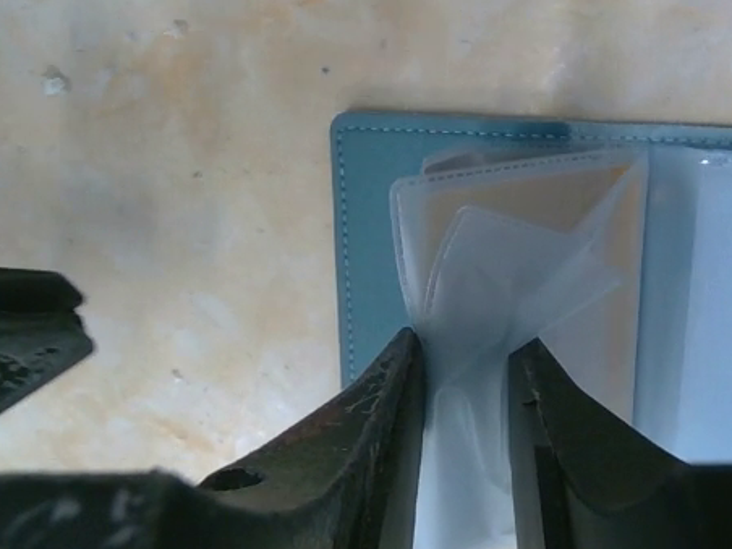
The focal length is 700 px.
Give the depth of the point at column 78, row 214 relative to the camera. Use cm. About 21.9 centimetres from the camera.
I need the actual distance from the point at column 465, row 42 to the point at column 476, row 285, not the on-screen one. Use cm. Just about 6.0 centimetres.
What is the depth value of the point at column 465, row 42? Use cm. Roughly 15.8 centimetres from the viewpoint.
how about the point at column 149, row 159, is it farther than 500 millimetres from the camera no
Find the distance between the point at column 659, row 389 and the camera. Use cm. It's about 16.1 centimetres away.
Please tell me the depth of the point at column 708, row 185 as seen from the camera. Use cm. Depth: 14.4 centimetres.
